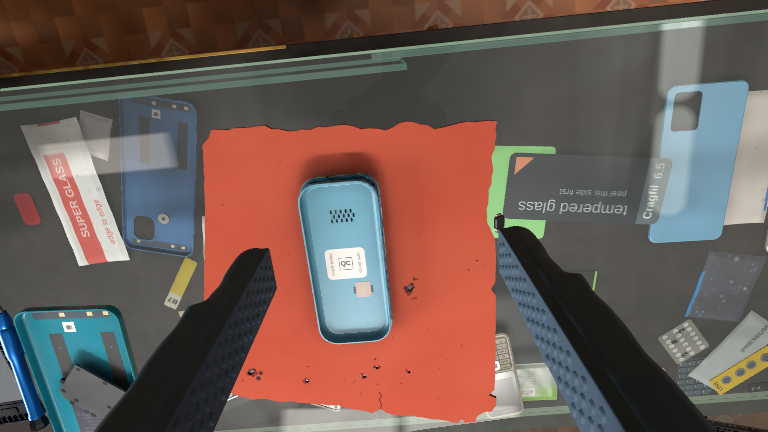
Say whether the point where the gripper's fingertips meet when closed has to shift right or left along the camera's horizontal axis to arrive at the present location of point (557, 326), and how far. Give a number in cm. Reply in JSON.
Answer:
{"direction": "right", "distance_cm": 4.0}

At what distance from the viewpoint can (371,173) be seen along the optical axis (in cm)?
27.8

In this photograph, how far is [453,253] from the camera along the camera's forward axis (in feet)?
0.970

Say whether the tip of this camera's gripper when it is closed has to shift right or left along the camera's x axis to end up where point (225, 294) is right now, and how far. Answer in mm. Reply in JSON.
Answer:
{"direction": "left", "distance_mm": 46}

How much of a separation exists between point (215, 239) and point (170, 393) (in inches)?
8.18

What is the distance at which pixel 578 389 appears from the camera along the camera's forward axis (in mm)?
97

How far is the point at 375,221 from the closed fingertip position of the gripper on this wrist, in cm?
11.4

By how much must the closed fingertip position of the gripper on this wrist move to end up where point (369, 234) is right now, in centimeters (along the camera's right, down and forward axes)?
(-0.9, -0.4, 11.7)

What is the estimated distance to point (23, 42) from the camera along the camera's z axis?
45.24 inches

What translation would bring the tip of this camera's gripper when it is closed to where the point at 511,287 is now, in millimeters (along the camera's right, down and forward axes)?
(41, 8, -17)

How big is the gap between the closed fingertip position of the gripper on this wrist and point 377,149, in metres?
0.119

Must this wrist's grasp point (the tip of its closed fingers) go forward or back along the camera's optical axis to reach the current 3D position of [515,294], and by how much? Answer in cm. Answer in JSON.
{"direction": "back", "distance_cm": 2.5}

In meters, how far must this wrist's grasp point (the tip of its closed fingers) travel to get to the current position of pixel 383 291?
0.134

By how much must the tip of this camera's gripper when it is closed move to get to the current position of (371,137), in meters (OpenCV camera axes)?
(-0.008, -0.061, 0.103)

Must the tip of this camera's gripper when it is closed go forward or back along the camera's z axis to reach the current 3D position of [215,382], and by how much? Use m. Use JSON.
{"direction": "back", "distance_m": 0.058}

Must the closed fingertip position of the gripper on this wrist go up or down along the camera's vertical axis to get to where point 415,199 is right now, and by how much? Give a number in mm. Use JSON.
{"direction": "up", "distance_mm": 26}

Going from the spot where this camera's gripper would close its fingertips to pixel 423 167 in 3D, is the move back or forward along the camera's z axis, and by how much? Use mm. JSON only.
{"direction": "forward", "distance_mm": 109}

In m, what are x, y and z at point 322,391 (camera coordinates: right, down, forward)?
(-0.044, 0.126, 0.334)

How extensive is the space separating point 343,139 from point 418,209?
0.062 m
